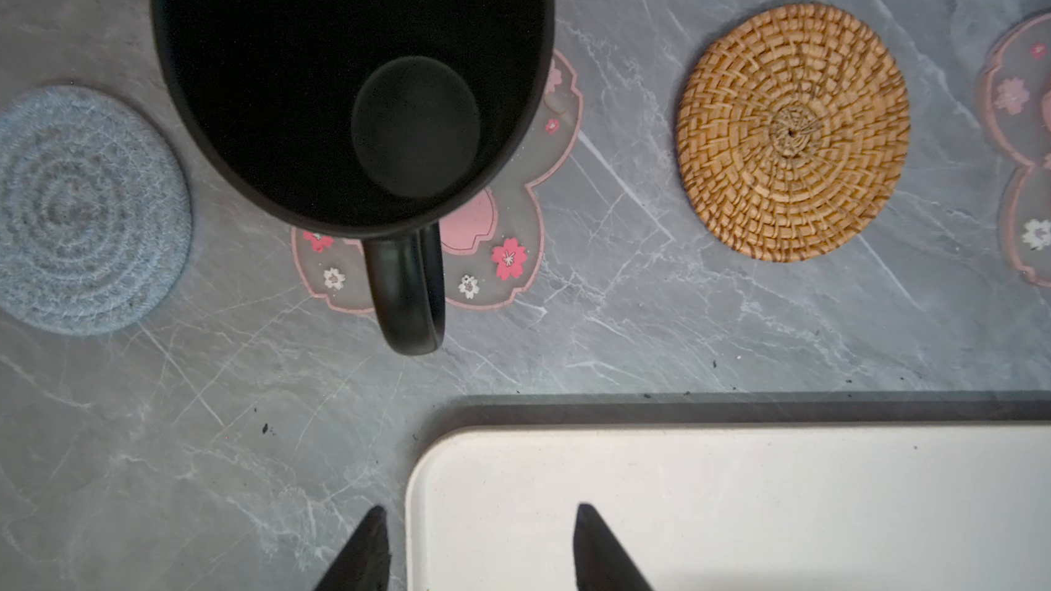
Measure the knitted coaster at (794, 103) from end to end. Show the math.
Actual size ~ 10.8 cm
Edge pixels: (691, 201), (896, 65)
Size in the image = sqrt((896 - 691)**2 + (201 - 65)**2) = 246 px
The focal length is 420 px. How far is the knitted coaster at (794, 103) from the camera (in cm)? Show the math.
Depth = focal length * actual size / size in the image = 420 * 10.8 / 246 = 18.4 cm
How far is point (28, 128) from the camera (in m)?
0.19
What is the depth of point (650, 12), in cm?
19.0
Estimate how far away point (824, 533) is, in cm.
21.3
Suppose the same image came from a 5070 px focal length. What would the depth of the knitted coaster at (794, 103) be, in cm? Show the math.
Depth = focal length * actual size / size in the image = 5070 * 10.8 / 246 = 222.6 cm
